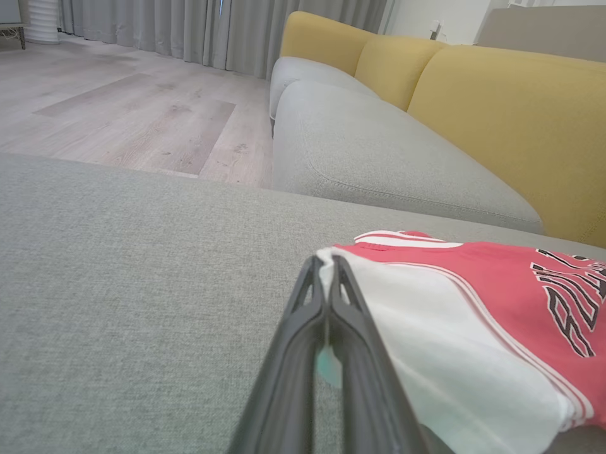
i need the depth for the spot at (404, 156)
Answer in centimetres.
Around 63.6 cm

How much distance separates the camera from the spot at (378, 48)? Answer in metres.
Around 2.060 m

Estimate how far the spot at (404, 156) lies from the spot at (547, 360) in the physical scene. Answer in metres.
Around 0.548 m

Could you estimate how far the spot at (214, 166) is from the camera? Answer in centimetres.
Around 124.3 cm

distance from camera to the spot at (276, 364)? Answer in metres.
Around 0.064 m

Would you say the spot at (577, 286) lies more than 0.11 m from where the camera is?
Yes

